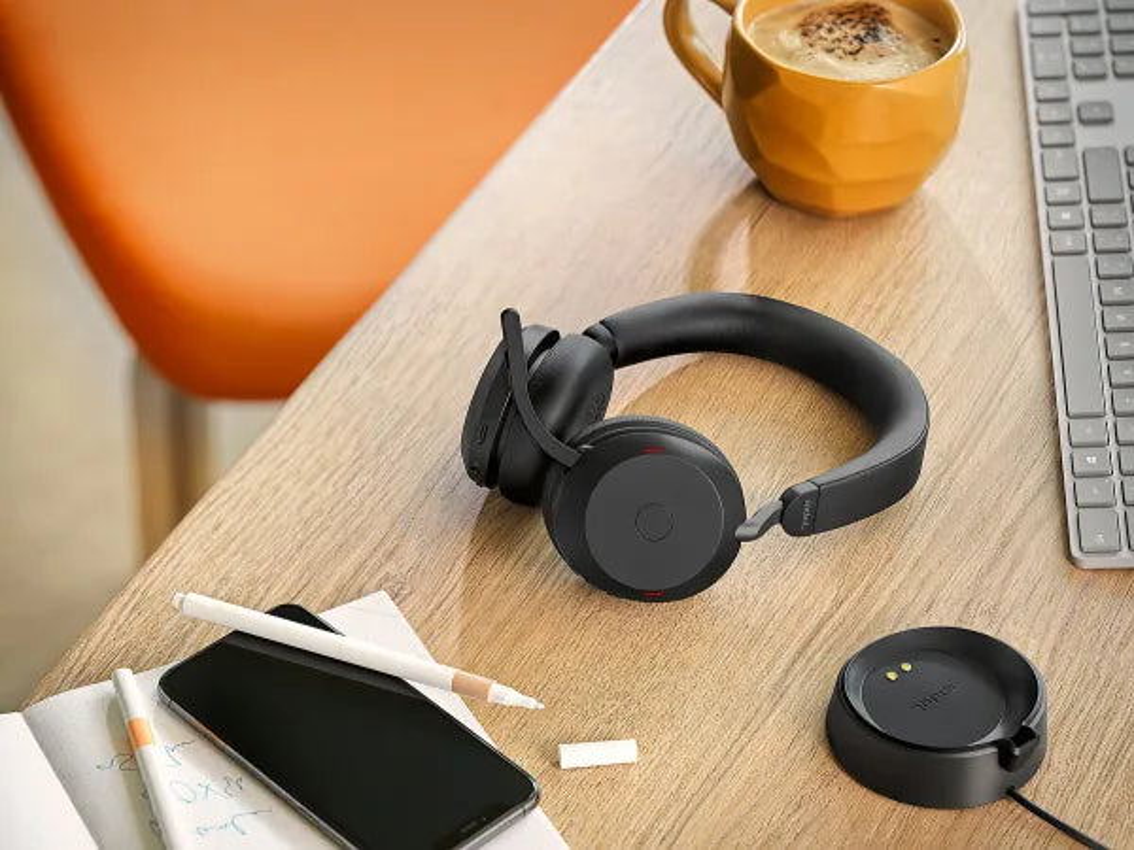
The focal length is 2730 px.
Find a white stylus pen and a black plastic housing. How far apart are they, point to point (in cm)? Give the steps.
White stylus pen: at (348, 650), depth ~ 94.9 cm
Black plastic housing: at (940, 718), depth ~ 92.3 cm
Difference across the image ~ 20.3 cm
Depth difference = 94.9 - 92.3 = 2.6 cm
Total distance = sqrt(difference across the image**2 + depth difference**2) = sqrt(20.3**2 + 2.6**2) = 20.5 cm
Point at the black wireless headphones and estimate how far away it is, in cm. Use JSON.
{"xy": [670, 467], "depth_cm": 96.6}
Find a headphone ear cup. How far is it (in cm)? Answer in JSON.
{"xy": [645, 509], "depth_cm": 96.9}
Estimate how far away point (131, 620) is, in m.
0.99
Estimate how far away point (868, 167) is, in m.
1.13
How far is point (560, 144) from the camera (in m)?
1.21
